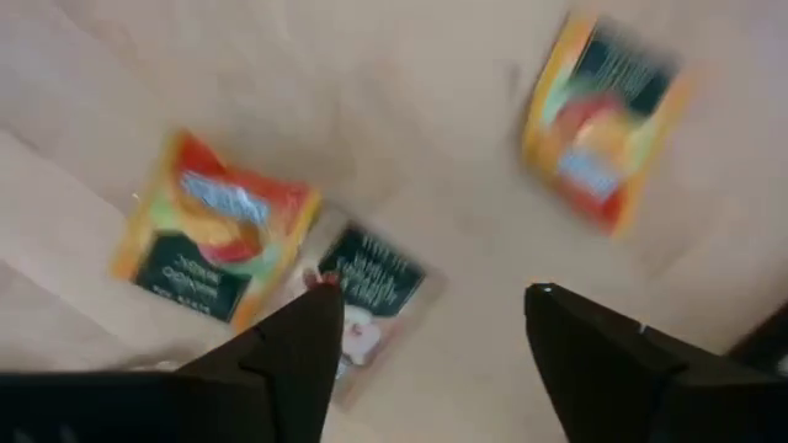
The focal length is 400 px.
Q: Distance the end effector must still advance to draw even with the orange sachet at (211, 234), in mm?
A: 58
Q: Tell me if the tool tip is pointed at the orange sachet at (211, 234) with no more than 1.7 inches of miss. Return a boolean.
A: False
